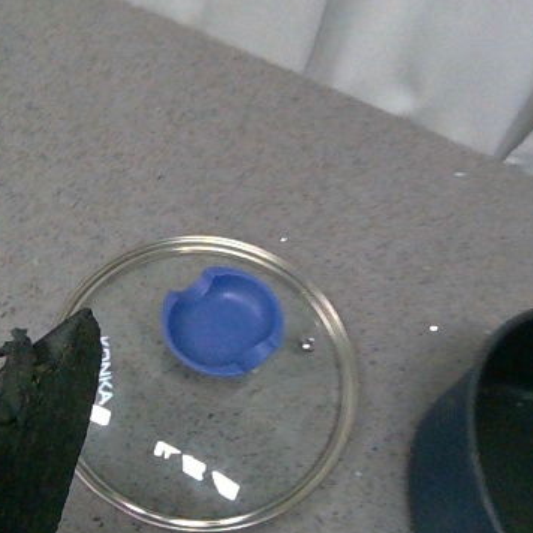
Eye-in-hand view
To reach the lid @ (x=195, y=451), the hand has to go left.
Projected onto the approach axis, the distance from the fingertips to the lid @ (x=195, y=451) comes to 5.0 inches.
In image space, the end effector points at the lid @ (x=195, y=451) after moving down.
